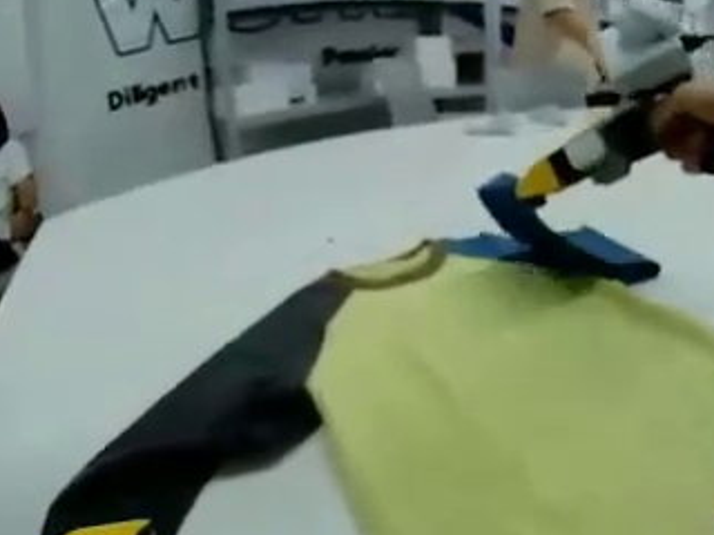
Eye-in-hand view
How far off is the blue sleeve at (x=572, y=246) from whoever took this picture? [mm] 432 millimetres
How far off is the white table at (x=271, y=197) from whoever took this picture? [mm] 778 millimetres
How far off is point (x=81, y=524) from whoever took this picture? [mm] 236 millimetres
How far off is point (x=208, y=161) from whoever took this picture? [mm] 2601 millimetres
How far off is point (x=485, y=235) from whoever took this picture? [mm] 546 millimetres
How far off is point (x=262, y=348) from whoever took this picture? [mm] 390 millimetres
